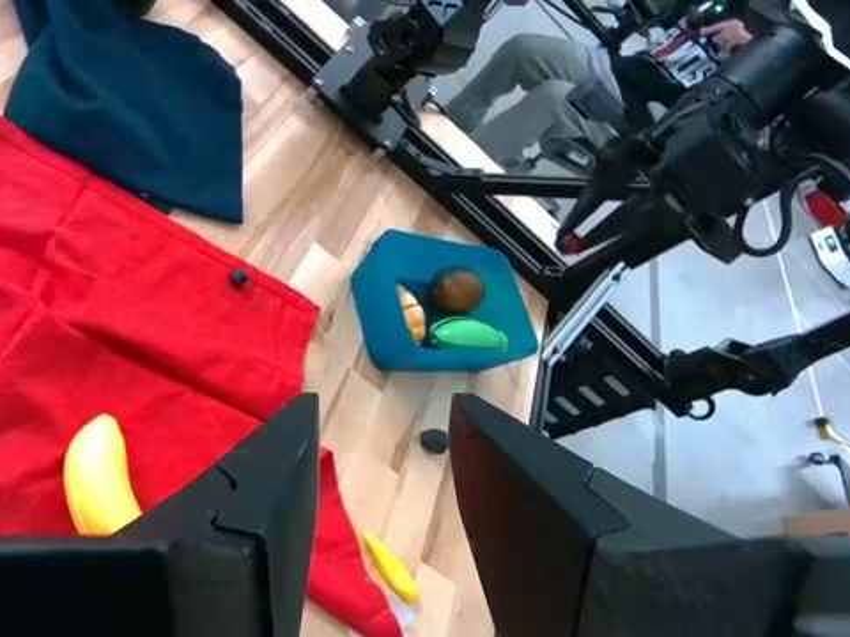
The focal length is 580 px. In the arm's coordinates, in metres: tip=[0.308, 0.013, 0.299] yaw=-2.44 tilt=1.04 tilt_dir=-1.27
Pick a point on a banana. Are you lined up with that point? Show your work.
Banana: at (96, 471)
Going straight down, the gripper lands at: (65, 599)
Offset right in the image ≈ -0.003 m
Offset up in the image ≈ 0.068 m
Image right, in the arm's axes = (cos(yaw), sin(yaw)) = (cos(-2.44), sin(-2.44)) = (-0.764, -0.645)
Image up, in the arm's axes = (-sin(yaw), cos(yaw)) = (0.645, -0.764)
Move = offset right * image right + offset up * image up = -0.003 * (-0.764, -0.645) + 0.068 * (0.645, -0.764) = (0.046, -0.050) m
Target = tip + move = (0.308, 0.013) + (0.046, -0.050) = (0.354, -0.037) m
Distance to move = sqrt(0.046^2 + (-0.050)^2) = 0.068 m
Lined up (within 0.02 m)? 0.068 >= 0.02, so no
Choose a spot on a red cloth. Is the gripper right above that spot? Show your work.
Red cloth: at (2, 306)
Going straight down, the gripper lands at: (65, 599)
Offset right in the image ≈ -0.082 m
Offset up in the image ≈ 0.168 m
Image right, in the arm's axes = (cos(yaw), sin(yaw)) = (cos(-2.44), sin(-2.44)) = (-0.764, -0.645)
Image up, in the arm's axes = (-sin(yaw), cos(yaw)) = (0.645, -0.764)
Move = offset right * image right + offset up * image up = -0.082 * (-0.764, -0.645) + 0.168 * (0.645, -0.764) = (0.171, -0.075) m
Target = tip + move = (0.308, 0.013) + (0.171, -0.075) = (0.479, -0.062) m
Distance to move = sqrt(0.171^2 + (-0.075)^2) = 0.187 m
Lined up (within 0.02 m)? 0.187 >= 0.02, so no
